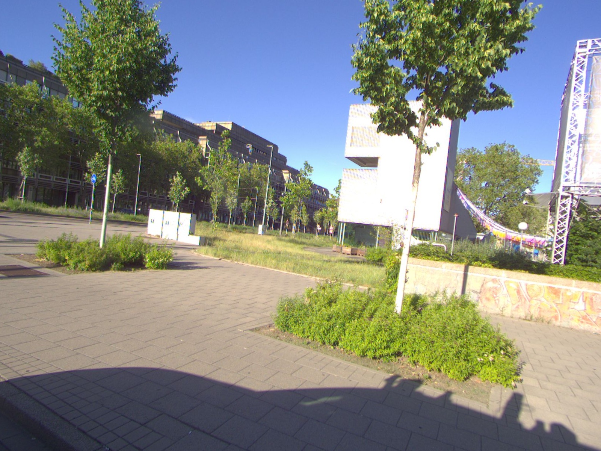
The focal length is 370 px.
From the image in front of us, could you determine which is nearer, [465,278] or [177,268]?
[465,278]

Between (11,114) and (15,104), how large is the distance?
5.00 ft

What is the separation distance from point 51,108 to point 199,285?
198 ft

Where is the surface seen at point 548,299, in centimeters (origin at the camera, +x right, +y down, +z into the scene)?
(506, 146, 748)

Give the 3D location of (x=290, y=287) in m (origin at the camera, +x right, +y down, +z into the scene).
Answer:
(-0.21, 1.33, 8.17)

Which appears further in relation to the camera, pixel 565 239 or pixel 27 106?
pixel 27 106

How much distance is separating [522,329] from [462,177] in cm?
7951

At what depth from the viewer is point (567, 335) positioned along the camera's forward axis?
6602mm

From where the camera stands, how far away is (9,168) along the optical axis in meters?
60.3

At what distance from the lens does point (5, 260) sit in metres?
7.84

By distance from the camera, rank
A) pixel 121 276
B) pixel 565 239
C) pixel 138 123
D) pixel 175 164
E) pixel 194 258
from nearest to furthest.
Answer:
pixel 121 276 → pixel 138 123 → pixel 194 258 → pixel 565 239 → pixel 175 164

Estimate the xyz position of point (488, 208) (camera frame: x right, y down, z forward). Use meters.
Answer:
(33.84, -2.90, 66.46)

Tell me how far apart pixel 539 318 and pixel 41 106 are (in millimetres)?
62893

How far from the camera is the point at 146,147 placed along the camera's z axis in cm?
919

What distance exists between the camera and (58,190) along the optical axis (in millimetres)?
68628

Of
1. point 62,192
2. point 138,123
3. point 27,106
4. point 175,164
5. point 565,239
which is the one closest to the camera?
point 138,123

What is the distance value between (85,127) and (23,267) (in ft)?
188

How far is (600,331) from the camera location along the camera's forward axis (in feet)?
23.0

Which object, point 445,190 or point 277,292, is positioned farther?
point 445,190

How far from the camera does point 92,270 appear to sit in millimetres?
7577

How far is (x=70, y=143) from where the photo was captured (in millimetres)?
58238

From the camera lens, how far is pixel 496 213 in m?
73.3

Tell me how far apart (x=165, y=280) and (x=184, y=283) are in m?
0.40
